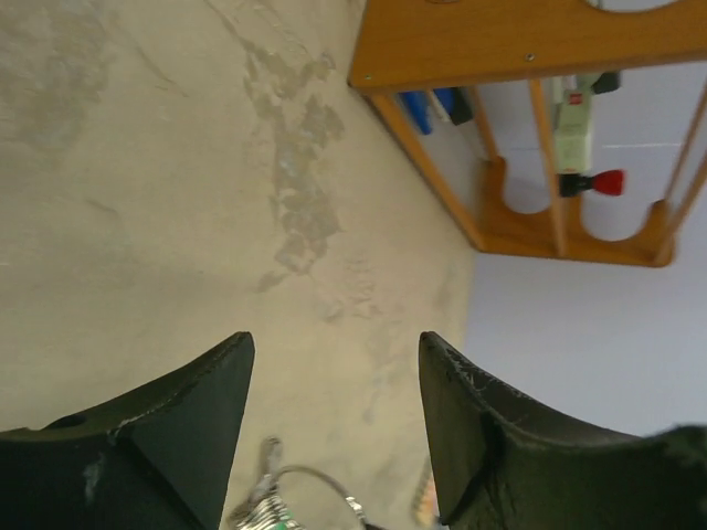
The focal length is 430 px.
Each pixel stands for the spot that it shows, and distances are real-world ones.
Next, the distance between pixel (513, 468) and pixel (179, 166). 23.5 centimeters
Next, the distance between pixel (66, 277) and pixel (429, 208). 46.3 centimeters
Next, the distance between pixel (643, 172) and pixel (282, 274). 69.7 centimeters
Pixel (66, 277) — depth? 19.8 centimeters
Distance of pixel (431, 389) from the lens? 13.3 centimeters
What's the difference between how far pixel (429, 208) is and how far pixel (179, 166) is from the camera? 34.6 centimeters
